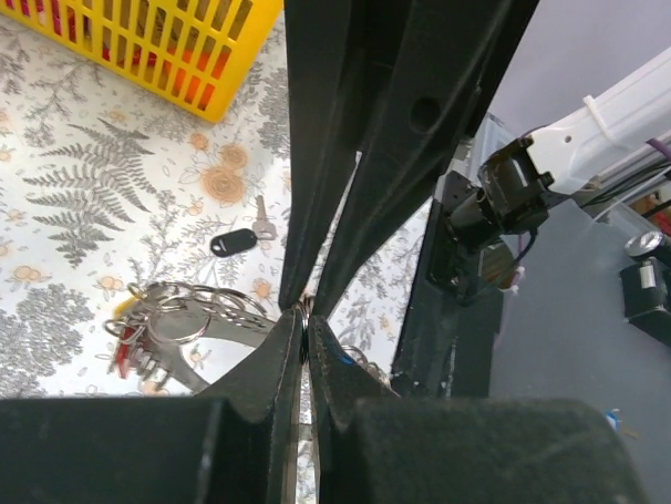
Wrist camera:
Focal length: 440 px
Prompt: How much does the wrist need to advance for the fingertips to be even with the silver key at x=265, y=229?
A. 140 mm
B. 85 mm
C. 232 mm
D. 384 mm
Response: C

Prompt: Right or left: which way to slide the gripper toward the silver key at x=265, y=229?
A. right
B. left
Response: B

